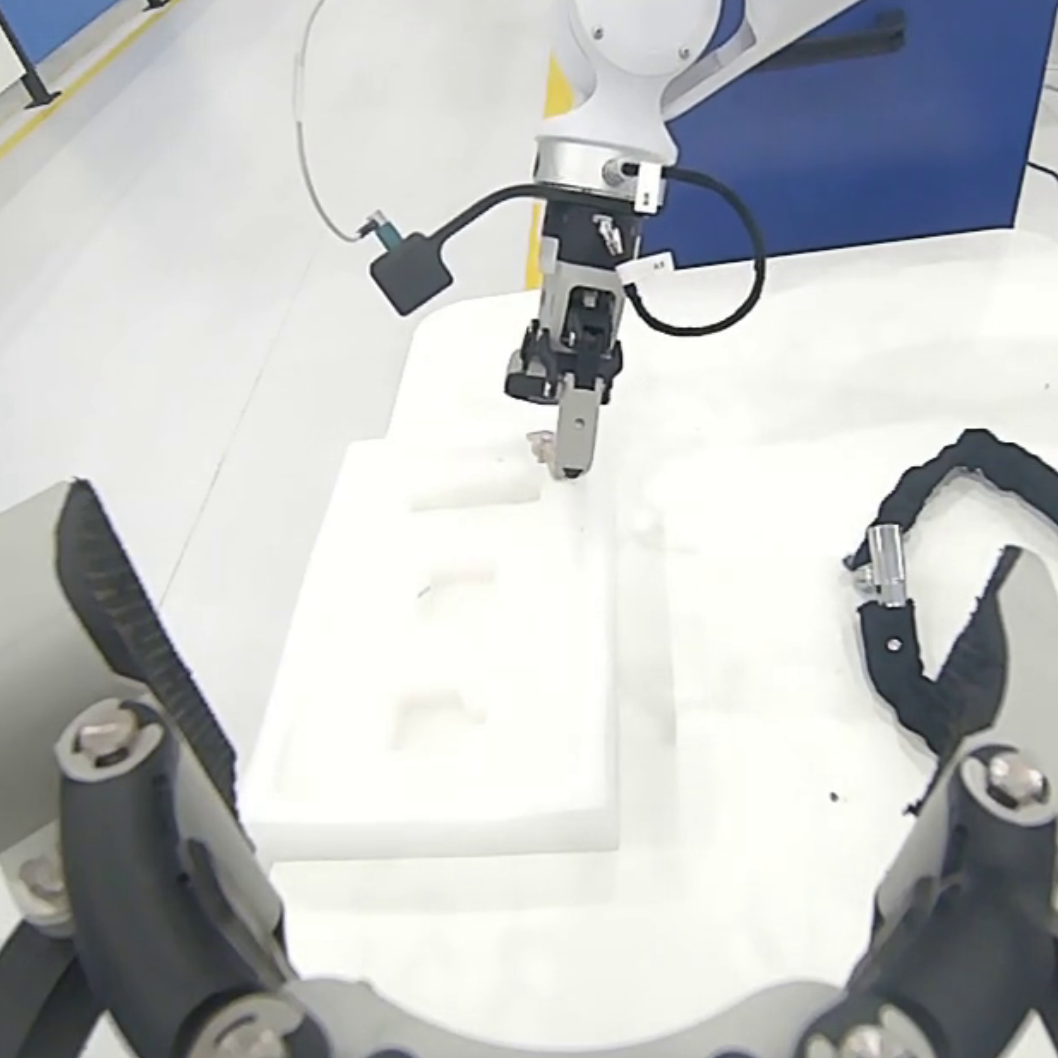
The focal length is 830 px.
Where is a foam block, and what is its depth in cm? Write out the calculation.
Pixel: (450, 693)
Opposite edges: (287, 650), (613, 650)
Apparent span = 613 - 287 = 326 px
True span ~ 19.8 cm
Depth = focal length * true span / apparent span = 830 * 19.8 / 326 = 50.4 cm
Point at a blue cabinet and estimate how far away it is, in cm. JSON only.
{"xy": [894, 93], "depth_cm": 72.2}
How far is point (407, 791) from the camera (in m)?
0.430
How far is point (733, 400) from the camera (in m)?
0.651
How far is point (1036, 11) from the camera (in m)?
0.675
